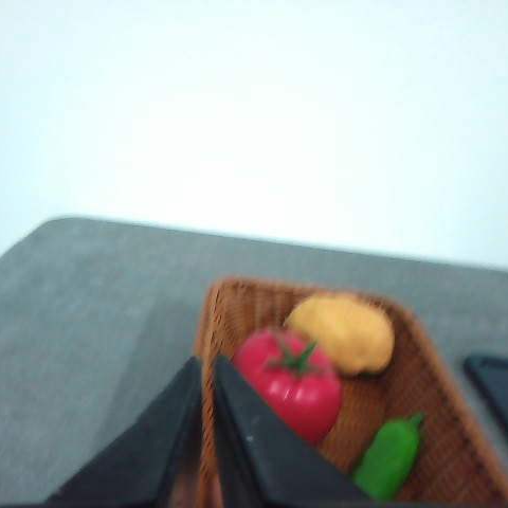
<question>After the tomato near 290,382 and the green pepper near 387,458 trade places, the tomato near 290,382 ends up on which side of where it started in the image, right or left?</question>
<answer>right</answer>
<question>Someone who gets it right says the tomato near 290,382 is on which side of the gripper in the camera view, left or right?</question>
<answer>right</answer>
